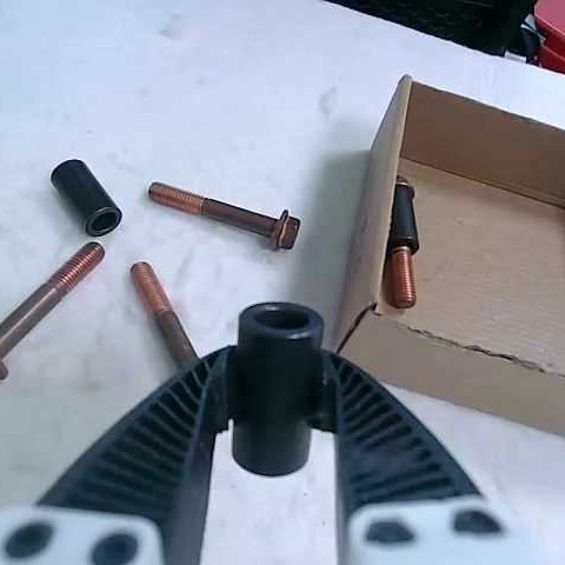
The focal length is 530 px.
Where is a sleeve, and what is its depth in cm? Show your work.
Position in the image: (276, 412)
Endpoints: (277, 303), (277, 476)
Size in pixels = 476 - 303 = 173 px
Actual size: about 4.2 cm
Distance = focal length * actual size / size in pixels = 530 * 4.2 / 173 = 12.9 cm
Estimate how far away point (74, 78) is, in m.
0.299
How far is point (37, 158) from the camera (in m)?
0.261
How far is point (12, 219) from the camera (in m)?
0.238
